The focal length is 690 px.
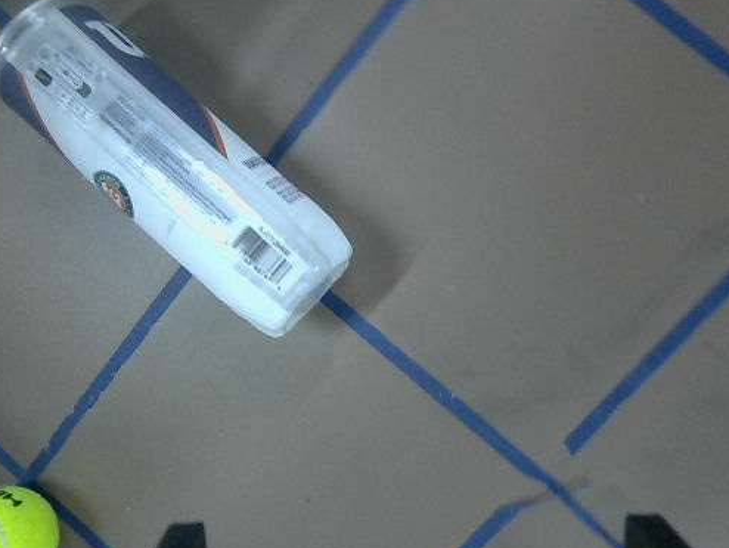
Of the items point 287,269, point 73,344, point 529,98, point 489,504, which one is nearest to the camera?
point 287,269

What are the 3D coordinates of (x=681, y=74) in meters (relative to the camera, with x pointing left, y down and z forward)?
(-0.169, -0.106, 0.369)

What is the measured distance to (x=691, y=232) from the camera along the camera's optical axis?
1.231 feet

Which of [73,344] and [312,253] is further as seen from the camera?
[73,344]

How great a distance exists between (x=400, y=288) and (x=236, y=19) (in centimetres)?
18.7

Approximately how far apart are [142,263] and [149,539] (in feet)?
0.613

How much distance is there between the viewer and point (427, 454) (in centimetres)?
41.6

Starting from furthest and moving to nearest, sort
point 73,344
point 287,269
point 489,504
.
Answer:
point 73,344 → point 489,504 → point 287,269

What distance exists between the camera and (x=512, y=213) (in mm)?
392

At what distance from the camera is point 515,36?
38.2 cm

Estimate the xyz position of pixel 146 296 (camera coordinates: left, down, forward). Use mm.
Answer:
(140, 14, 441)

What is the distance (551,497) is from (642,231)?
163 mm

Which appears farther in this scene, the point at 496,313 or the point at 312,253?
the point at 496,313

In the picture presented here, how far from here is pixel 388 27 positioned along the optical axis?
395mm

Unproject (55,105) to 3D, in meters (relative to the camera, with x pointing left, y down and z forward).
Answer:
(0.162, -0.088, 0.360)

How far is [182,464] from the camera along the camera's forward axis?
44.8 cm

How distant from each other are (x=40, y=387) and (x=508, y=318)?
0.314 metres

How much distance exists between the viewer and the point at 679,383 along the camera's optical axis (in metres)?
0.384

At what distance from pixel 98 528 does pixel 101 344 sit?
5.05 inches

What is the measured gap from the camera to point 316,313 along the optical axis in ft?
1.379

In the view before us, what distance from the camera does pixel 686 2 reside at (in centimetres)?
36.5

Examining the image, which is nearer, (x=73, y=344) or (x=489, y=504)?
(x=489, y=504)

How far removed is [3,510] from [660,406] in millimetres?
401
